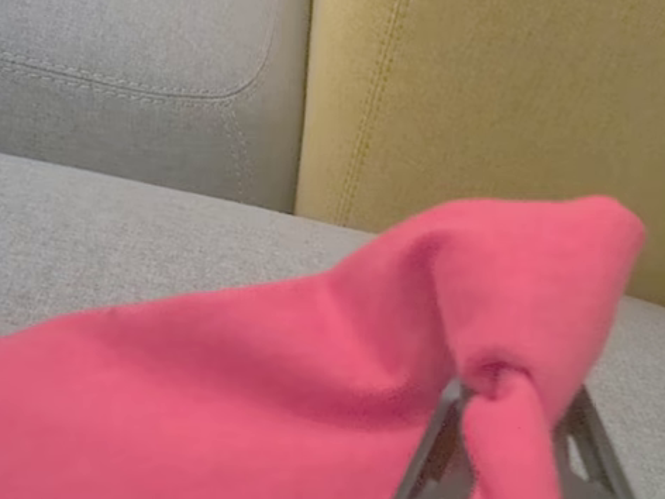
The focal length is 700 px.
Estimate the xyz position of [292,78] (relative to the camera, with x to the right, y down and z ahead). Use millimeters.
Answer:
(-26, -125, 558)

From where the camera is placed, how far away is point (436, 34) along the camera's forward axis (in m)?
0.38

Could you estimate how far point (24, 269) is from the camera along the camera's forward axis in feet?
0.86

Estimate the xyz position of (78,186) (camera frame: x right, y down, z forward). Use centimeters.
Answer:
(-10.2, -2.4, 32.7)

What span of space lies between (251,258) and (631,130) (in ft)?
0.77

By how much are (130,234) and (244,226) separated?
0.05m

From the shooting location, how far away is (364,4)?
40.7 cm

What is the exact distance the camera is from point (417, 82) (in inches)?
15.64

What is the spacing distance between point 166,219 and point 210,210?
26 mm

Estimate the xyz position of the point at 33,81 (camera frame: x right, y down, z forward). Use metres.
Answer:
(-0.165, -0.093, 0.459)

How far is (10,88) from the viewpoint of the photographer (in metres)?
0.46

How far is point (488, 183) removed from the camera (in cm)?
42.1

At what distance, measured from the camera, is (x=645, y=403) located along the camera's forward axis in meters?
0.29

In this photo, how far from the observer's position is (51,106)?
0.46 m

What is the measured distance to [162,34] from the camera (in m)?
0.50
